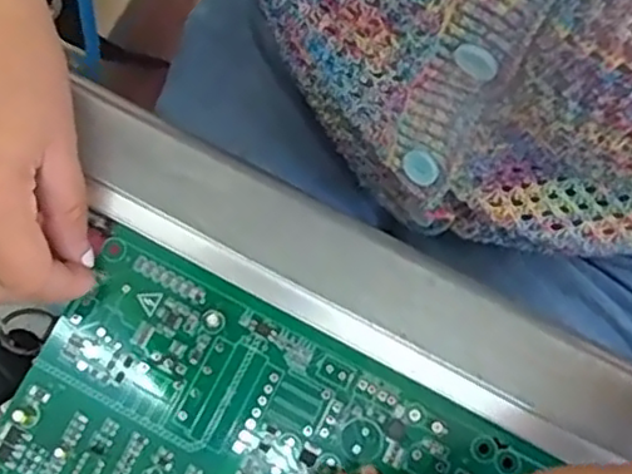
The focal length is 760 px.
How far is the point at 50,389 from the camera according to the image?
29.6 centimetres

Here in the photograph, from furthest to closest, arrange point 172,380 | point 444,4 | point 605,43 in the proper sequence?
point 172,380, point 444,4, point 605,43

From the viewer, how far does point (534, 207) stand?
36.1 cm

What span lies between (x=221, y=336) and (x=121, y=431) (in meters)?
0.054

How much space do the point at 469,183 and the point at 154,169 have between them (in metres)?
0.139

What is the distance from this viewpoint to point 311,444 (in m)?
0.302

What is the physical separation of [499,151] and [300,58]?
0.384 feet

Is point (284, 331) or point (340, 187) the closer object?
point (284, 331)

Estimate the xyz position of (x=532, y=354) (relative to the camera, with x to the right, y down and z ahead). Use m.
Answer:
(0.085, 0.046, 0.310)

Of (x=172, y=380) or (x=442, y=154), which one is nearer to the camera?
(x=172, y=380)

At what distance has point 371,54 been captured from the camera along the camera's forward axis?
0.311 meters

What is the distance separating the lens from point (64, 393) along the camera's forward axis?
0.296 meters

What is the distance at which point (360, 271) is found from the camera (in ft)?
1.020

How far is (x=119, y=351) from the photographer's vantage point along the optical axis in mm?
302

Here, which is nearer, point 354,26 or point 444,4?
point 444,4

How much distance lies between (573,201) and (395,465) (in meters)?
0.153

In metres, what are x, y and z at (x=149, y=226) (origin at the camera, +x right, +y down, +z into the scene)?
(-0.069, -0.004, 0.311)

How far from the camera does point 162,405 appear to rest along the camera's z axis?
300 mm

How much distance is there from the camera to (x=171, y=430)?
298 mm

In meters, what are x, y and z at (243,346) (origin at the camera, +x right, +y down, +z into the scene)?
(-0.029, 0.045, 0.307)

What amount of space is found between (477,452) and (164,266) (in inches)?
5.72

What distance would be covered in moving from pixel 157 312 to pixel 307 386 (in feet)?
0.224

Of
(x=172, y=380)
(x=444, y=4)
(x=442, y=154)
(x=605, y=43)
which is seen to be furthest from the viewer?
(x=442, y=154)
